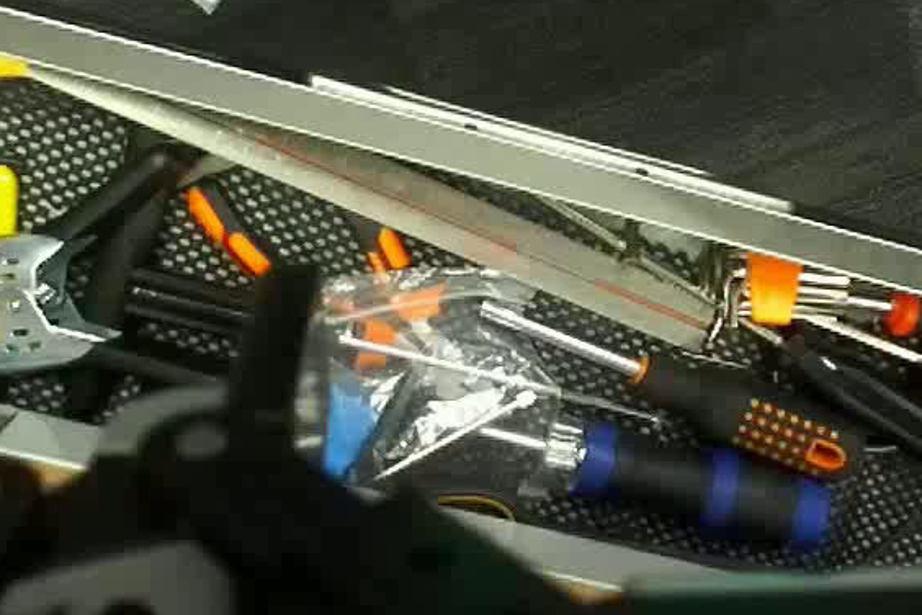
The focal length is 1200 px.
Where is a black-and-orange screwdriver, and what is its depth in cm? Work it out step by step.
Location: (741, 409)
Endpoints: (483, 307), (856, 456)
Size in the image = √((856 − 483)² + (456 − 307)²) = 402 px
Physical size ≈ 18.4 cm
Distance from the camera = focal length × physical size ÷ size in the image = 1200 × 18.4 ÷ 402 = 54.9 cm
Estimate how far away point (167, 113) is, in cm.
50.2
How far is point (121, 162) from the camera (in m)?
0.521
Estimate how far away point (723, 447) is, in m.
0.563
